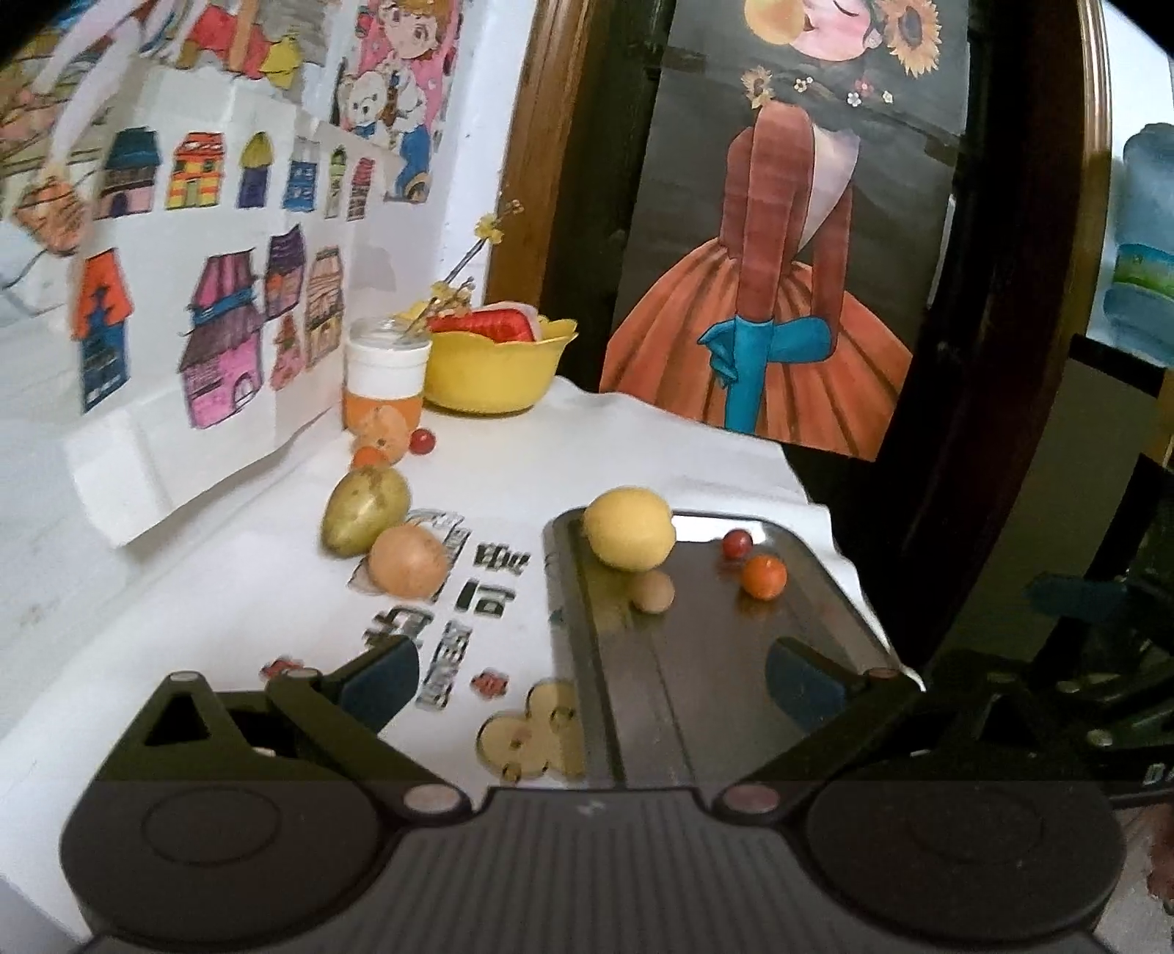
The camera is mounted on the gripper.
- Seen from the wrist camera, is moving the jar toward the green-yellow fruit located at x=629, y=531 a move to the right or to the left?
= right
- From the green-yellow fruit located at x=629, y=531 to the red berry located at x=735, y=544: what is the 3D move in camera-relative left/right, up/down and forward/back? (in inches) Use signs: + is left and down and forward.
= [-3.4, +0.5, +2.0]
- In the displayed image, does the yellow bowl located at x=475, y=376 lie down or up relative to the green-yellow fruit located at x=629, y=531?
= up
- Answer farther or closer: relative to the camera, which way must the green-yellow fruit located at x=629, y=531 move to reach the yellow bowl located at x=475, y=376?
= farther
- On the image's horizontal axis, does the red berry fall left or right of the yellow bowl located at x=475, y=376?
= right
- can you tell me if the red berry is down or up from the jar in the picture?
= down
- Is the width of the green-yellow fruit located at x=629, y=531 shorter than 1 in? Answer yes or no.
= No
